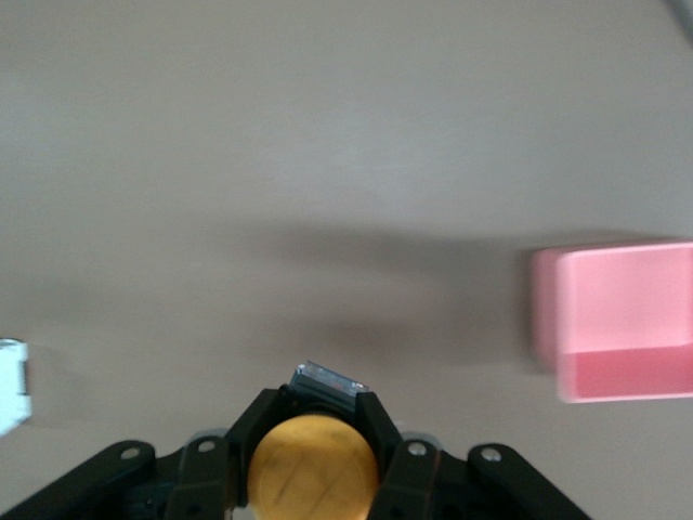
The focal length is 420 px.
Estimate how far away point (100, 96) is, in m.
0.349
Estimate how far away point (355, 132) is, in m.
0.342
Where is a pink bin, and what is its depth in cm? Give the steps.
Pixel: (623, 320)
Edges: (610, 248), (618, 400)
Size in the image = sqrt((618 - 610)^2 + (400 - 248)^2) = 152 px
Actual size: about 12.2 cm
Depth = focal length * actual size / size in the image = 420 * 12.2 / 152 = 33.7 cm
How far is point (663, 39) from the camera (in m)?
0.319
